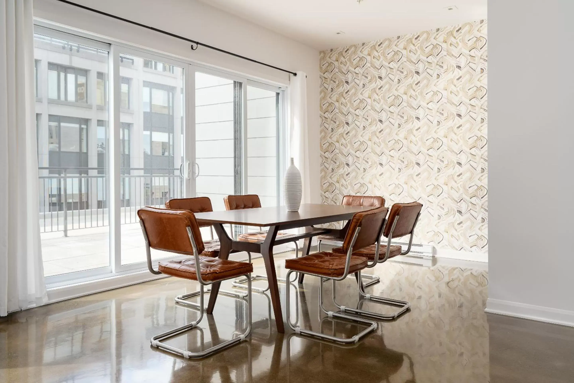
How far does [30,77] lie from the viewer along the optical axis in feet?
11.3

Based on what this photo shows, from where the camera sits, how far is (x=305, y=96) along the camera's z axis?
6410mm

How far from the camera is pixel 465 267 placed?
16.5ft

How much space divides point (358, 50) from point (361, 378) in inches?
211

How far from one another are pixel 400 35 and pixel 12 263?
535 cm

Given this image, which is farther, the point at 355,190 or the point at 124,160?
the point at 355,190

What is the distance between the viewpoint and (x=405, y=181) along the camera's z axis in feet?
20.0

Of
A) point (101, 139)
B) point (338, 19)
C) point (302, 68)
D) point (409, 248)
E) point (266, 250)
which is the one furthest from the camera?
point (302, 68)

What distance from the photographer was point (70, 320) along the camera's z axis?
10.2 feet

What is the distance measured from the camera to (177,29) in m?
4.64

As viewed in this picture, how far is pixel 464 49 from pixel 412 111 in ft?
3.29

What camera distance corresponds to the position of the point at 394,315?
316 cm

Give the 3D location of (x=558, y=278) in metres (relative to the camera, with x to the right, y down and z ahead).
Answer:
(1.93, 0.61, 3.08)

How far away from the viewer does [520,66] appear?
323cm

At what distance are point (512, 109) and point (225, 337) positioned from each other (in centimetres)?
265

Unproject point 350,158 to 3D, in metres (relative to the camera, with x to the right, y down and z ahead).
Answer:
(0.97, -0.51, 6.66)

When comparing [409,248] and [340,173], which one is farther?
[340,173]

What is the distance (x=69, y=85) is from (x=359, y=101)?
404cm

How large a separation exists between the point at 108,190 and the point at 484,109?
4467 millimetres

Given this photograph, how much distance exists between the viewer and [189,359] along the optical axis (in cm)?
243

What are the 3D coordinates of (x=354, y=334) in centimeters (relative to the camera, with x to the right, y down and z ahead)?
(44, 92, 282)

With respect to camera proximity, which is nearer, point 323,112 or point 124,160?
point 124,160

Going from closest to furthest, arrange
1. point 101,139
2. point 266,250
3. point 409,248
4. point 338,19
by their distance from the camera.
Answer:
1. point 266,250
2. point 409,248
3. point 101,139
4. point 338,19
